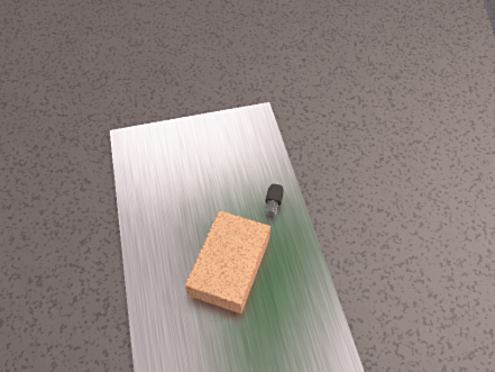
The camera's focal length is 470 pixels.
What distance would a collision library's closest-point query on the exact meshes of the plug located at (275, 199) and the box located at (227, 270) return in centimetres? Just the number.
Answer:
2.5
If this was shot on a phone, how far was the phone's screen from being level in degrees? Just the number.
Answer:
34
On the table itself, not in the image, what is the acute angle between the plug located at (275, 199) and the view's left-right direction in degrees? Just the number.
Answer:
77
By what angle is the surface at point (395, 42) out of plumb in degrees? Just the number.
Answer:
90
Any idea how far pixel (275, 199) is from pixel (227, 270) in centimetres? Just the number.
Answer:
10.6
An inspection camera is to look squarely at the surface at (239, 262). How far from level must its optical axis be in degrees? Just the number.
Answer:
90
